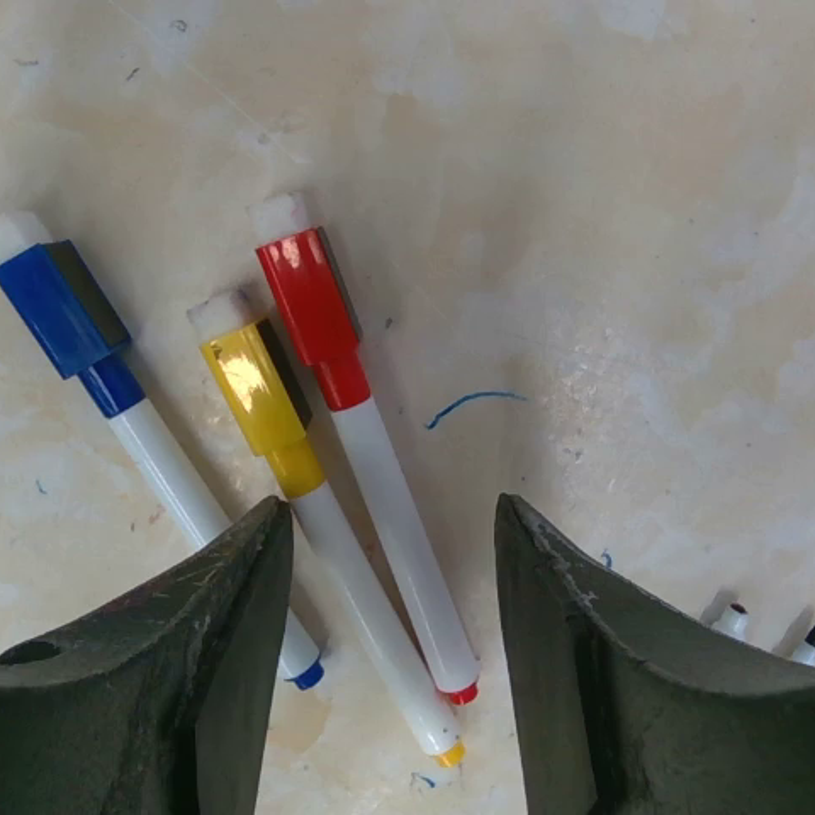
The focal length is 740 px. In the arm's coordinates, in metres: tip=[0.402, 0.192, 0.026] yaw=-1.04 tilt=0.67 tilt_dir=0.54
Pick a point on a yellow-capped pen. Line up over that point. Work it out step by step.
Yellow-capped pen: at (230, 323)
Spot straight below the gripper: (393, 513)
Error right in the image: about -0.033 m
Error up in the image: about 0.037 m
Image right, in the arm's axes = (cos(yaw), sin(yaw)) = (cos(-1.04), sin(-1.04)) = (0.506, -0.862)
Image up, in the arm's axes = (-sin(yaw), cos(yaw)) = (0.862, 0.506)
Move = error right * image right + error up * image up = -0.033 * (0.506, -0.862) + 0.037 * (0.862, 0.506) = (0.015, 0.047) m
Goal = tip + move = (0.402, 0.192) + (0.015, 0.047) = (0.417, 0.239) m
Distance to move = sqrt(0.015^2 + 0.047^2) = 0.049 m
Lined up before the move (within 0.02 m)? 0.049 >= 0.02, so no
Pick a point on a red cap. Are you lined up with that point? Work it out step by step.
Red cap: at (294, 258)
Spot straight below the gripper: (393, 513)
Error right in the image: about -0.018 m
Error up in the image: about 0.050 m
Image right, in the arm's axes = (cos(yaw), sin(yaw)) = (cos(-1.04), sin(-1.04)) = (0.506, -0.862)
Image up, in the arm's axes = (-sin(yaw), cos(yaw)) = (0.862, 0.506)
Move = error right * image right + error up * image up = -0.018 * (0.506, -0.862) + 0.050 * (0.862, 0.506) = (0.034, 0.041) m
Goal = tip + move = (0.402, 0.192) + (0.034, 0.041) = (0.436, 0.233) m
Distance to move = sqrt(0.034^2 + 0.041^2) = 0.053 m
Lined up (within 0.02 m)? 0.053 >= 0.02, so no
